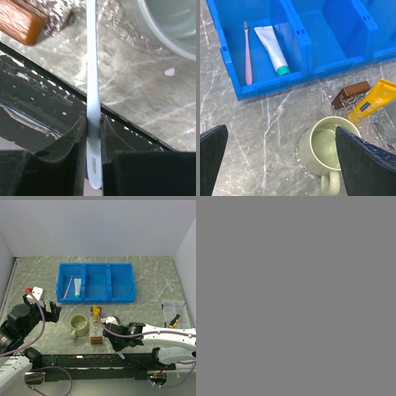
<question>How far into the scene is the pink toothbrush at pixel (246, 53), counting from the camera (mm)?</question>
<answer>461</answer>
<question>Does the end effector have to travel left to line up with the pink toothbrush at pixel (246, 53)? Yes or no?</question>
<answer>Yes</answer>
